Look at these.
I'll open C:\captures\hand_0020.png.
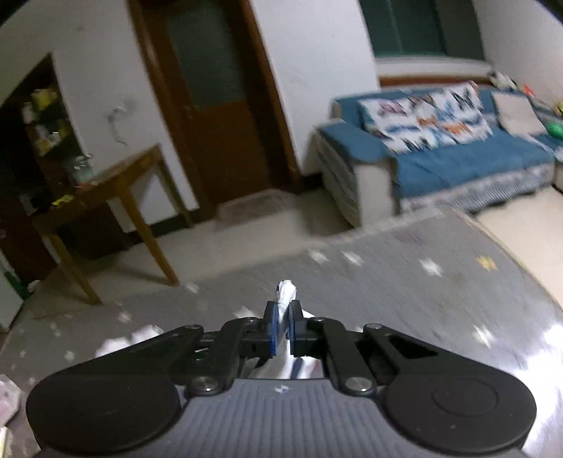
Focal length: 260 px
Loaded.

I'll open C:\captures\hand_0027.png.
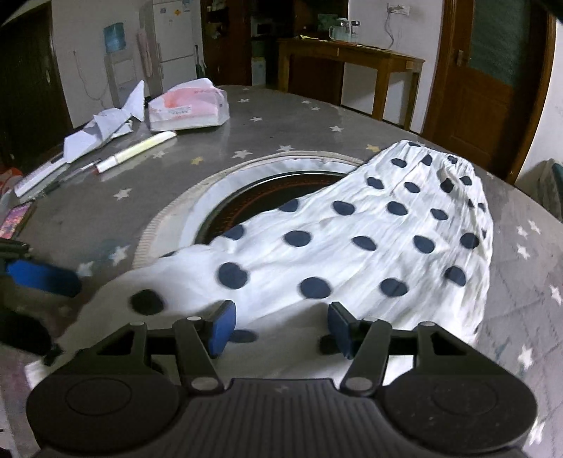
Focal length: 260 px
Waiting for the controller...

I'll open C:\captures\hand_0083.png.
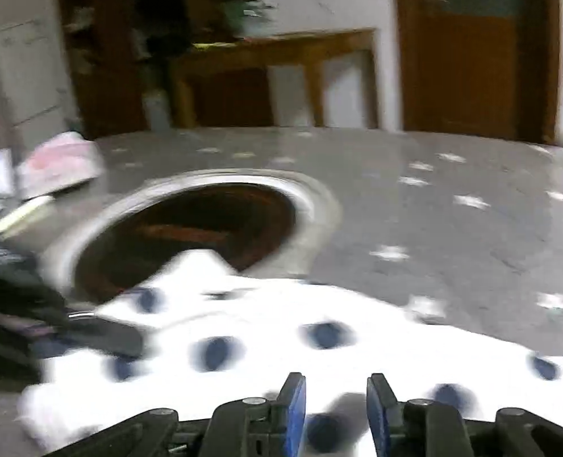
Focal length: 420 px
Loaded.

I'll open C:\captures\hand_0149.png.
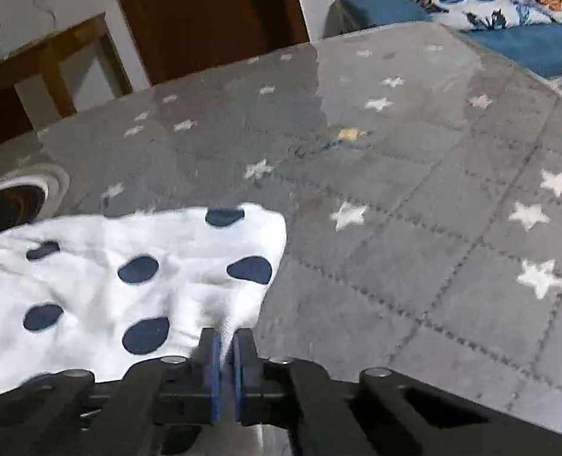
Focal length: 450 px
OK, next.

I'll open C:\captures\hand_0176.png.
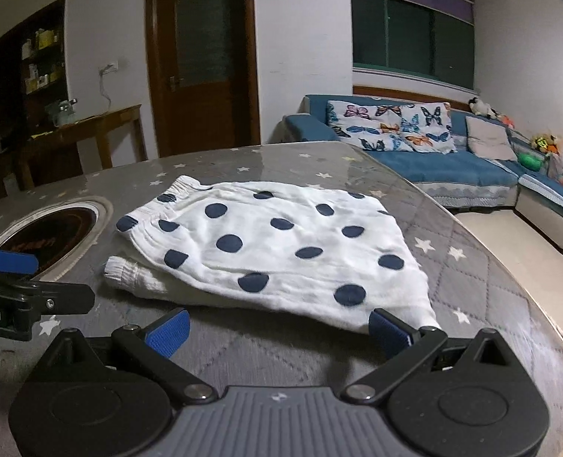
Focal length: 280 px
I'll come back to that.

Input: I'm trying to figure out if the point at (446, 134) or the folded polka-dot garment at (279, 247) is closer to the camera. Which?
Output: The folded polka-dot garment at (279, 247)
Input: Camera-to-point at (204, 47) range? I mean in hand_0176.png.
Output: About 189 cm
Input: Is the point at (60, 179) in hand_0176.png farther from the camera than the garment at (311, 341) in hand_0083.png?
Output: Yes
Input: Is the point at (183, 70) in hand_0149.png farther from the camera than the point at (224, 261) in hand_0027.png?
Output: Yes
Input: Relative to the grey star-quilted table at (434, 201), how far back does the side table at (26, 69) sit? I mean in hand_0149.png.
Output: About 112 cm
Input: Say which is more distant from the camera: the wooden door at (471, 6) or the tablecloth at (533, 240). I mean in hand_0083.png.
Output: The wooden door
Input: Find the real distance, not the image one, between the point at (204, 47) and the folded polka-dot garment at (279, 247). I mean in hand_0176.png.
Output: About 237 cm
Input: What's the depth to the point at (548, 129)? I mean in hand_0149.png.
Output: About 27 cm
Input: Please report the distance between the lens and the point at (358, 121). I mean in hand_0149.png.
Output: About 35 cm
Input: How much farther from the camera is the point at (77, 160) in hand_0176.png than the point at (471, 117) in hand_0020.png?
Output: 46 cm
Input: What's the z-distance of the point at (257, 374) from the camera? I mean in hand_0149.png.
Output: About 10 cm
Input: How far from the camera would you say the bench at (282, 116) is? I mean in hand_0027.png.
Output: About 42 cm
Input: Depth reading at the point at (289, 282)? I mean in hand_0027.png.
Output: About 17 cm
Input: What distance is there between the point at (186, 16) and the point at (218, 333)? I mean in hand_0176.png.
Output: About 255 cm
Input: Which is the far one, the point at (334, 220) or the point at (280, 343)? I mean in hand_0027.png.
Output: The point at (334, 220)
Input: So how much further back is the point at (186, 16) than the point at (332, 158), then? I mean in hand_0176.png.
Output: About 123 cm
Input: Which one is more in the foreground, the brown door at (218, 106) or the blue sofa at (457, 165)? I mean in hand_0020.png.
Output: The blue sofa
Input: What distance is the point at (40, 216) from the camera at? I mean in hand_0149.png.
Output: About 36 cm
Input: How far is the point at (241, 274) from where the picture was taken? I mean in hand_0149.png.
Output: About 18 cm
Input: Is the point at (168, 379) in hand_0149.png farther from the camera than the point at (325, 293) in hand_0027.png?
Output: No
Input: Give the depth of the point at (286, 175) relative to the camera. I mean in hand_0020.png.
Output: About 212 cm
